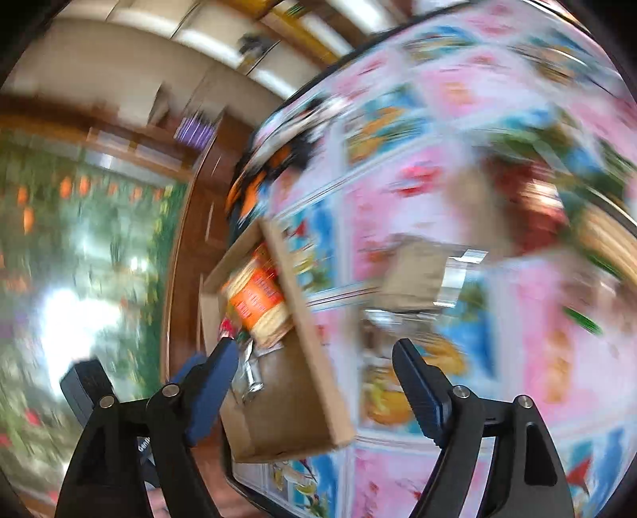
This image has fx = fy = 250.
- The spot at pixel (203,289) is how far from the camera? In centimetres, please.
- 41.0 centimetres.
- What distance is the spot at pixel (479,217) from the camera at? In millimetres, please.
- 169 millimetres.
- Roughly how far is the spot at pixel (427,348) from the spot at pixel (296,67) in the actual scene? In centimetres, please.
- 152.5 centimetres.
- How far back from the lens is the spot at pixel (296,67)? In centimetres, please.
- 103.1 centimetres.
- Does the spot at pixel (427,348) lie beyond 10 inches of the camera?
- Nope.
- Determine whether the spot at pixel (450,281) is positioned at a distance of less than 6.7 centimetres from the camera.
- Nope.
